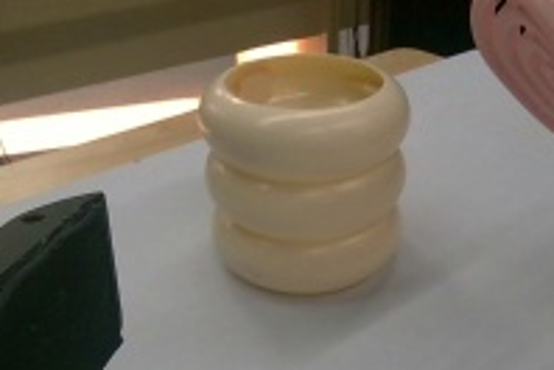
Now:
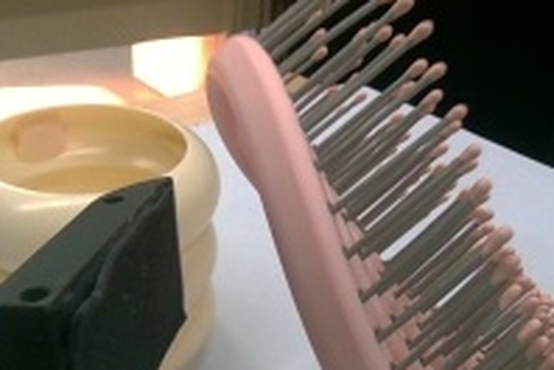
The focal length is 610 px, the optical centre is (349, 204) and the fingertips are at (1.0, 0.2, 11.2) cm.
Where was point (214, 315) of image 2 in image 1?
[399, 233]
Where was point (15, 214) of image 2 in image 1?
[266, 126]
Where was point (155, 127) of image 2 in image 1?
[349, 72]
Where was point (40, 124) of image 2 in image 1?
[256, 74]
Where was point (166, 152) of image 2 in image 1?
[355, 92]
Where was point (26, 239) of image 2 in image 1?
[272, 144]
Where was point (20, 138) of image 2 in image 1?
[241, 86]
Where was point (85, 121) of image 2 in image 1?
[289, 71]
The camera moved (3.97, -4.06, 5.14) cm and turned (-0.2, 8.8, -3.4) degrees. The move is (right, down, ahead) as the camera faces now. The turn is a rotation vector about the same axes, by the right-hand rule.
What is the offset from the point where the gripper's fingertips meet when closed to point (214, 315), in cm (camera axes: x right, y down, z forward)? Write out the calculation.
Match in image 1: (399, 233)
Lens distortion: small
With the camera's turn undone = (399, 233) rotated by (0.2, -8.8, 3.4) degrees = (303, 231)
Shift in x = 303 - 214 = 89 px
Pixels from centre = 303 - 349 = -46 px
Depth = (focal length * move right - pixels from centre * move ahead) / shift = (610 * 3.97 - (-46) * 5.14) / 89 = (2421.7 - (-236.44)) / 89 = 2658.14 / 89 = 29.9 cm
Right of the camera = (x - centre x) * depth / focal length = (214 - 349) * 29.9 / 610 = -6.6 cm
Down from the camera = (y - centre y) * depth / focal length = (315 - 204) * 29.9 / 610 = 5.4 cm
From the fingertips = (right, down, depth) - fingertips = (-6.6, 5.4, 29.9) - (1.0, 0.2, 11.2) = (-7.6, 5.2, 18.7) cm
Between the fingers? no
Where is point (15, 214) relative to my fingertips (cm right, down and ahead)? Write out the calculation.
Match in image 1: (266, 126)
Lens distortion: small
With the camera's turn undone = (266, 126) rotated by (0.2, -8.8, 3.4) degrees = (173, 113)
Shift in x = 173 - 15 = 158 px
Pixels from centre = 173 - 349 = -176 px
Depth = (focal length * move right - pixels from centre * move ahead) / shift = (610 * 3.97 - (-176) * 5.14) / 158 = (2421.7 - (-904.64)) / 158 = 3326.34 / 158 = 21.1 cm
Right of the camera = (x - centre x) * depth / focal length = (15 - 349) * 21.1 / 610 = -11.6 cm
Down from the camera = (y - centre y) * depth / focal length = (214 - 204) * 21.1 / 610 = 0.3 cm
From the fingertips = (right, down, depth) - fingertips = (-11.6, 0.3, 21.1) - (1.0, 0.2, 11.2) = (-12.6, 0.1, 9.9) cm
Between the fingers? no
